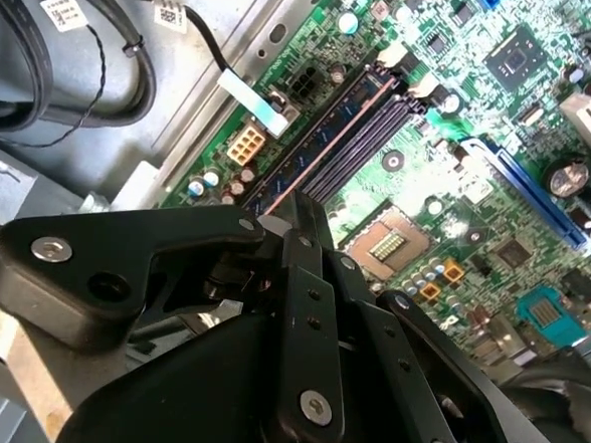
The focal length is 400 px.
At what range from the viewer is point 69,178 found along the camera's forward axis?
0.723ft

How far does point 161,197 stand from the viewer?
223 mm

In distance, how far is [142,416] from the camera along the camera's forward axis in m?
0.06

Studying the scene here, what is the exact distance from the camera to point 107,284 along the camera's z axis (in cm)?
7.1

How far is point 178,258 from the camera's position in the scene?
92 millimetres

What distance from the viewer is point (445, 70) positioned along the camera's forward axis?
190 mm

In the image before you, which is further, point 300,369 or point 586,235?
point 586,235

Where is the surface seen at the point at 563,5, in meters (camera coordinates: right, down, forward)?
(0.119, -0.096, 0.178)

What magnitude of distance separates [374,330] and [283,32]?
0.492ft

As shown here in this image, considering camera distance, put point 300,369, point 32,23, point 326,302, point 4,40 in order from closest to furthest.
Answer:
point 300,369, point 326,302, point 32,23, point 4,40

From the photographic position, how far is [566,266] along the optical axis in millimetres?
257

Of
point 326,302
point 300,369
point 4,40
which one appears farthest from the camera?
point 4,40

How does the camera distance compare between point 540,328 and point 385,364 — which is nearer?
point 385,364

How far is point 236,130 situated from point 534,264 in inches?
8.03

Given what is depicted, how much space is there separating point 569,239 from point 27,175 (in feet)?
0.92

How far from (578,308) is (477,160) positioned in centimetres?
12.7

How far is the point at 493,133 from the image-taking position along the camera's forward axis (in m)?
0.21

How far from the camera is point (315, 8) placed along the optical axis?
173mm

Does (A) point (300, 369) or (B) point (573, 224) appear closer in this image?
(A) point (300, 369)

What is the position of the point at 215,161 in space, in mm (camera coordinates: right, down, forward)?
(-41, -31, 205)

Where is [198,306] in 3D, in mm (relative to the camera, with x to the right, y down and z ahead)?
(-27, 24, 110)

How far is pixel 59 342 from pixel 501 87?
20.9cm

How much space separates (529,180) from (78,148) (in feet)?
0.79
